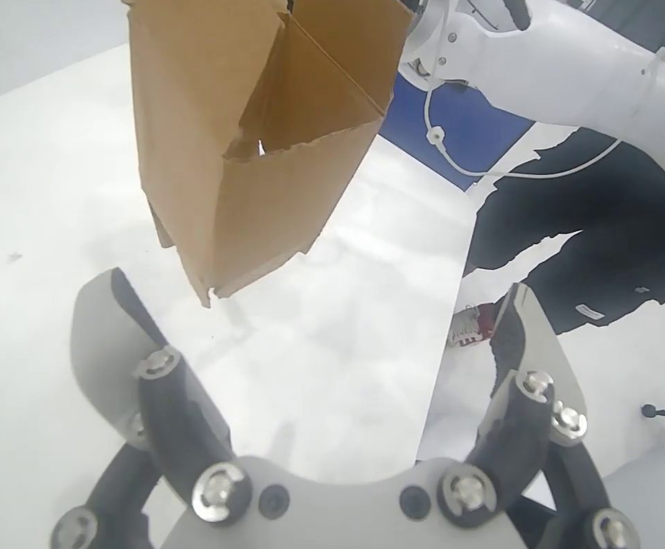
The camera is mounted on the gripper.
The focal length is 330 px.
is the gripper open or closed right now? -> The gripper is open.
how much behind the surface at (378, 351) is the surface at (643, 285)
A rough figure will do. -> Along the optical axis, the surface at (643, 285) lies beyond the surface at (378, 351) by 264 millimeters.
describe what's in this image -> A wrist camera looks past two gripper fingers at an open brown cardboard box on a white surface, with a white robot arm and a person in dark trousers off to the right.
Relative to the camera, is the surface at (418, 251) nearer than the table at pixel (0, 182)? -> no
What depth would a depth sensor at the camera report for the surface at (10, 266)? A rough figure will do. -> The surface at (10, 266) sits 285 millimeters from the camera.
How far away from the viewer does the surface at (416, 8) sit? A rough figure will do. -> The estimated depth of the surface at (416, 8) from the camera is 223 millimeters.
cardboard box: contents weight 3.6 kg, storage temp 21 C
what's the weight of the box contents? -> The box contents weigh 3.6 kg.
